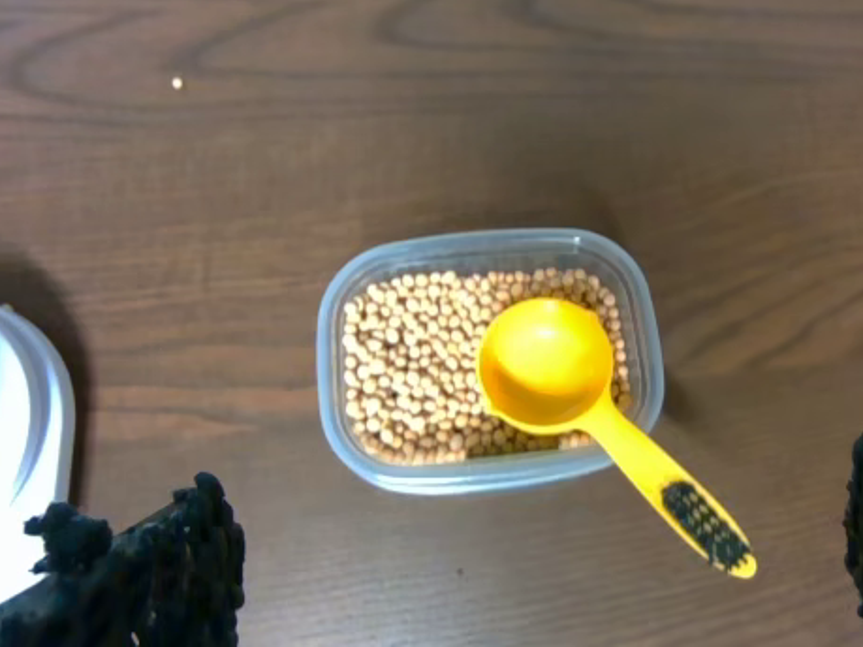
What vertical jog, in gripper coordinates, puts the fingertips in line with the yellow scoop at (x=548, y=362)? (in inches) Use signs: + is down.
3.0

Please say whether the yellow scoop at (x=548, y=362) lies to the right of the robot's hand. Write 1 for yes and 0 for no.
1

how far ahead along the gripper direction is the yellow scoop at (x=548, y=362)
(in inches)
7.3

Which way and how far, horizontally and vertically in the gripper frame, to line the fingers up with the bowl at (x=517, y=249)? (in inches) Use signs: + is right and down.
[-0.1, 1.2]

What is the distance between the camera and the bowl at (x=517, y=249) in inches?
12.0

